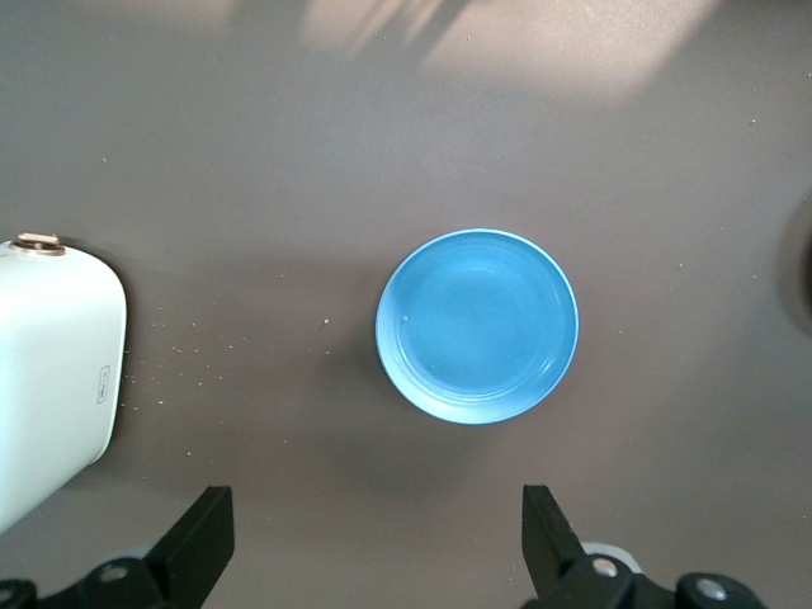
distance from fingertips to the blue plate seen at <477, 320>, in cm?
34.8
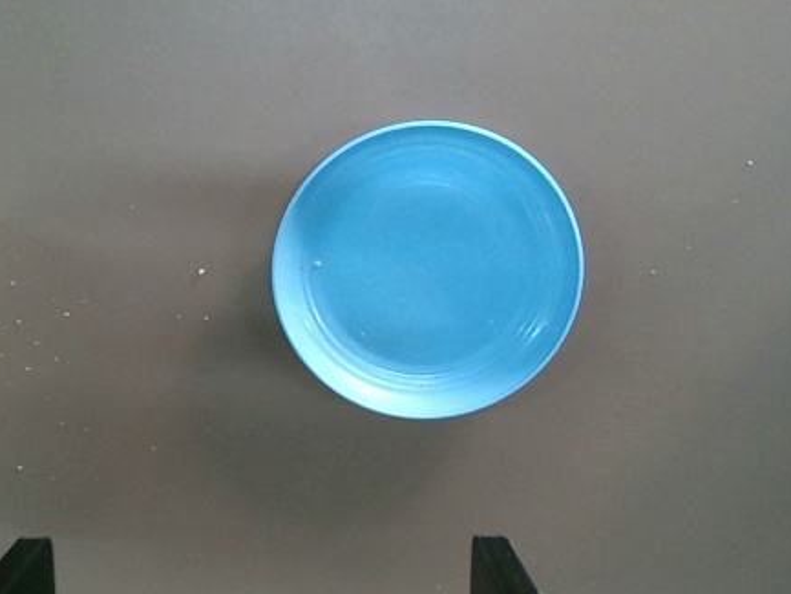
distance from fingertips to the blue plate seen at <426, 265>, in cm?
33.0
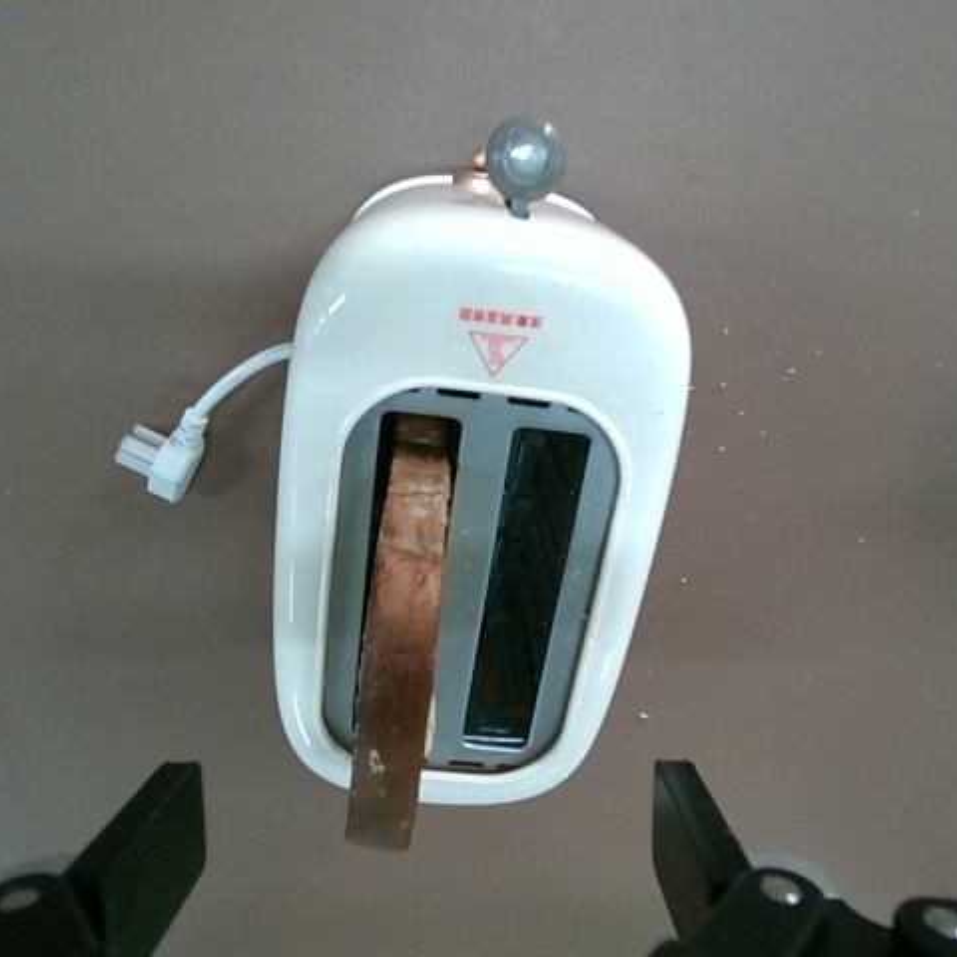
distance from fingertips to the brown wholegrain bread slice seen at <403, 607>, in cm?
4.4
